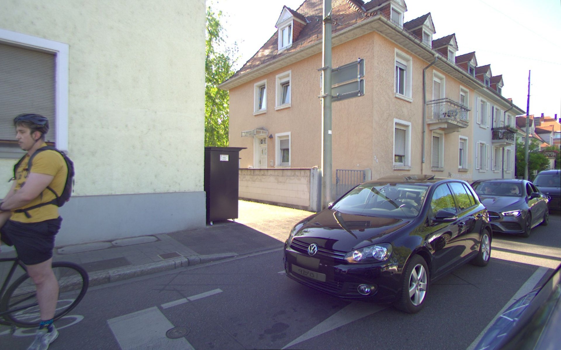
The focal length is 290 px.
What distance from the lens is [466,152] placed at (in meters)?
19.7

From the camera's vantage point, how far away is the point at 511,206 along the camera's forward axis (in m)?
7.04

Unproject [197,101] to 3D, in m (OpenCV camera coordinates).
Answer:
(-1.94, -1.66, 7.11)

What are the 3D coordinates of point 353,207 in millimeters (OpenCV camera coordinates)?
(1190, 536, 4478)

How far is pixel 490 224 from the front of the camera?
7248mm

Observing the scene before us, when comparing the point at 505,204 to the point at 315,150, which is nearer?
the point at 505,204

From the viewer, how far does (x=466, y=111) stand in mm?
16319

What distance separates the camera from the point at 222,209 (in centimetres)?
760

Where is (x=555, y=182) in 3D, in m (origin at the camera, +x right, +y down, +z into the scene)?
(12.43, 0.46, 12.93)

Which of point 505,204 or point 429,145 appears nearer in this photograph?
point 505,204

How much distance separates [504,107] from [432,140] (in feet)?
48.5

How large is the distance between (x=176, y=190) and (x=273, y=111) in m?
11.3

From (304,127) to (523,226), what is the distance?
10010mm

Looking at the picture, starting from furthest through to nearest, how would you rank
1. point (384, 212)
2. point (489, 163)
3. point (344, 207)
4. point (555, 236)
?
point (489, 163)
point (555, 236)
point (384, 212)
point (344, 207)

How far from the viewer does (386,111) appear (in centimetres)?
1272

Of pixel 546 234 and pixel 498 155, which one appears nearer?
pixel 546 234

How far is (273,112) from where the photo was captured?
56.3ft

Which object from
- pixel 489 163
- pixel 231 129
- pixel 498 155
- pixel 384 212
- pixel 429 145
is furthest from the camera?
pixel 498 155

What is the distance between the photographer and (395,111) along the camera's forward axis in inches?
521

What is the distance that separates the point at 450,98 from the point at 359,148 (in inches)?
238

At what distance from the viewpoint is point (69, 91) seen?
5439 mm

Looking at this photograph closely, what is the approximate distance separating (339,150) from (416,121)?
4.44 m

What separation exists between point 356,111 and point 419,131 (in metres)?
4.31
